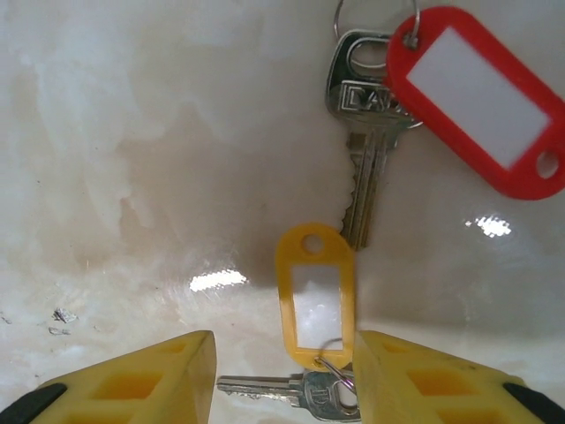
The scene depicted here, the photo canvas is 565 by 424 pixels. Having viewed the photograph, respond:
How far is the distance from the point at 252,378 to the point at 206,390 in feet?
0.128

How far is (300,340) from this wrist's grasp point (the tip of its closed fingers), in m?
0.019

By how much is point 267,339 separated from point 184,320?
3.0cm

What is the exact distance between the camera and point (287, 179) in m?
0.093

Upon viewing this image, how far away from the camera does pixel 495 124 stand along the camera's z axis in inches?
2.80

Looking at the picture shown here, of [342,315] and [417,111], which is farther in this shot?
[342,315]

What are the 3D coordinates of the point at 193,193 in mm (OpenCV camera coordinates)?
(-26, -7, 101)

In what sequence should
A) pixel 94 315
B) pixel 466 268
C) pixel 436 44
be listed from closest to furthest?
pixel 436 44 → pixel 466 268 → pixel 94 315

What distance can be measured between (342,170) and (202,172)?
3.9cm

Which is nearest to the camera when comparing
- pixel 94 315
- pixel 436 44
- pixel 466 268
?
pixel 436 44

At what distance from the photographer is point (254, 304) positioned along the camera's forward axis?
0.110 metres

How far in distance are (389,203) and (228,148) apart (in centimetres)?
4.5

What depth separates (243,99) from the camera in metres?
0.088

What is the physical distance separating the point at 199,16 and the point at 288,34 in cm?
2.2

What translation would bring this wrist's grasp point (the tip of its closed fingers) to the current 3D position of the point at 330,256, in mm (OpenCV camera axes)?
(13, -24, 4)

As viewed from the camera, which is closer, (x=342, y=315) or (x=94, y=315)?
(x=342, y=315)

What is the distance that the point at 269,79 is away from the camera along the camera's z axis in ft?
0.278

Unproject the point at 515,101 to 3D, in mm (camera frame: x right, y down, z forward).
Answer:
(48, -24, 71)

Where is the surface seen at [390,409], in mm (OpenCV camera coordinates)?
(20, 36, 64)

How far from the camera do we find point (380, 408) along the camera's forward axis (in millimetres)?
70

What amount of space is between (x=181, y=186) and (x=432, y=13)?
2.95 inches

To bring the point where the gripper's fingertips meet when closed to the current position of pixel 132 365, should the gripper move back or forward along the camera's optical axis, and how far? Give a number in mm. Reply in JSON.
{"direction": "back", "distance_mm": 22}

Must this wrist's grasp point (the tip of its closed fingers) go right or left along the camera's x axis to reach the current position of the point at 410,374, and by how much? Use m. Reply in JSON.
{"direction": "right", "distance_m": 0.025}

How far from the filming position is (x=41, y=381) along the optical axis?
0.151 m

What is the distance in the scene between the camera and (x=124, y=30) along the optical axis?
8.8 centimetres

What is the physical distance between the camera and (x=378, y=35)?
2.98 inches

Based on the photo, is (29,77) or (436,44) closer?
(436,44)
